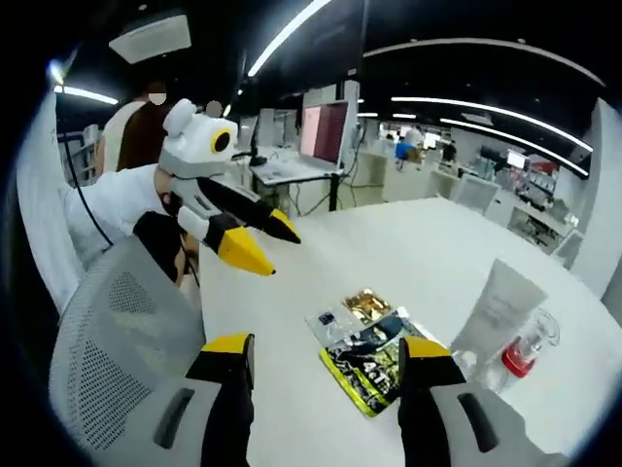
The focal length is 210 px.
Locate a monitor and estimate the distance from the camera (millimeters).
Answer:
(326, 131), 660 millimeters

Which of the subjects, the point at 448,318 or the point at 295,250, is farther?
the point at 295,250

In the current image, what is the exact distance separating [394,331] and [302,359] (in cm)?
14.1

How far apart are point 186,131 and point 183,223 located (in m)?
0.091

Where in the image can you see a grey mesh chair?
[107,341]

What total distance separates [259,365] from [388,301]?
0.236 meters

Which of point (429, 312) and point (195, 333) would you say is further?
point (429, 312)

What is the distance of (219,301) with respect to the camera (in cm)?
31.5

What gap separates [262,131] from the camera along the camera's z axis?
4483mm

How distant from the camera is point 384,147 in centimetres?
296.4

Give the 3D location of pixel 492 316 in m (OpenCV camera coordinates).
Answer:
(0.143, 0.063, 0.122)

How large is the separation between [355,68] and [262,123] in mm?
5069

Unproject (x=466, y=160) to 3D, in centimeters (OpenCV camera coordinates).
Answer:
(374.6, -215.3, 409.7)

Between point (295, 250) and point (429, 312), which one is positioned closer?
point (429, 312)

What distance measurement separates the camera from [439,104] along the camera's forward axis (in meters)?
3.722

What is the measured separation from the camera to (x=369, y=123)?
14.870ft

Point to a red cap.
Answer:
[515,355]

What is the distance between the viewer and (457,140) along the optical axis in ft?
13.482

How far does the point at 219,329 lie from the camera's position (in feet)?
0.868

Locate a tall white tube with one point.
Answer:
[500, 311]

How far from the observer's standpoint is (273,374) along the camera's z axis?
21.6 cm
